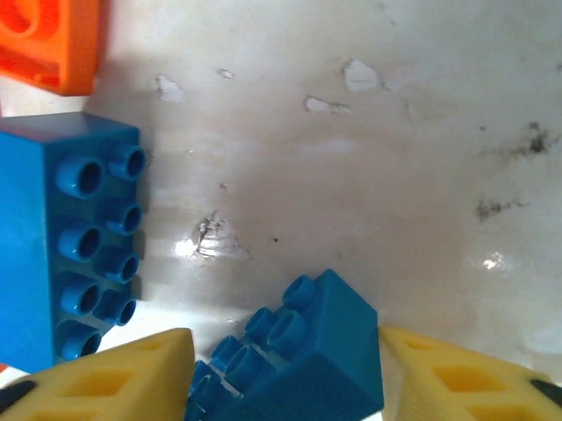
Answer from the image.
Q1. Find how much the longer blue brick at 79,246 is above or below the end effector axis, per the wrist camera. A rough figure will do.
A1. Jog 3 centimeters up.

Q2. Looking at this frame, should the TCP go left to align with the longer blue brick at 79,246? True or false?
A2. True

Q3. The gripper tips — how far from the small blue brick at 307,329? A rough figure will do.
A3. The fingertips are 2 centimeters from the small blue brick at 307,329.

